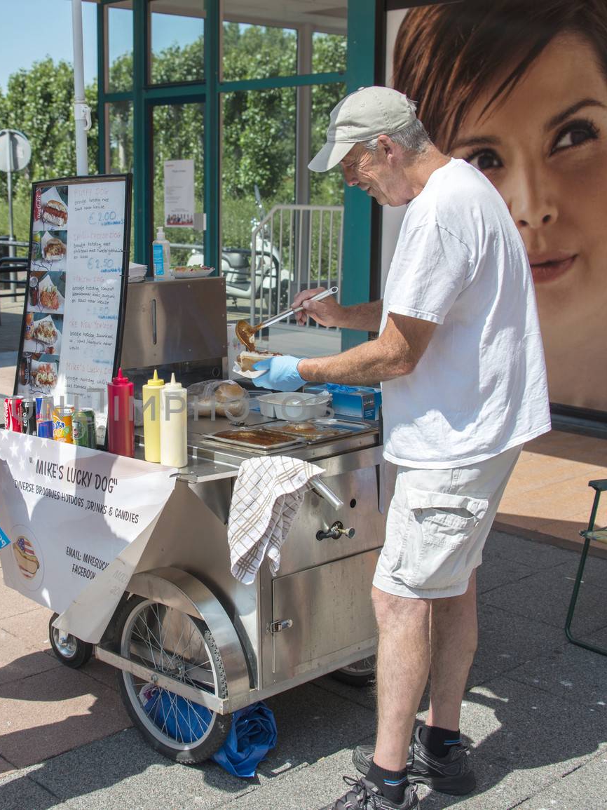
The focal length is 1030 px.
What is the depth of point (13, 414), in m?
3.57
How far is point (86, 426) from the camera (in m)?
3.32
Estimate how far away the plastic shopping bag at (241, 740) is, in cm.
305.1
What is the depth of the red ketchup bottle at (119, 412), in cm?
318.6
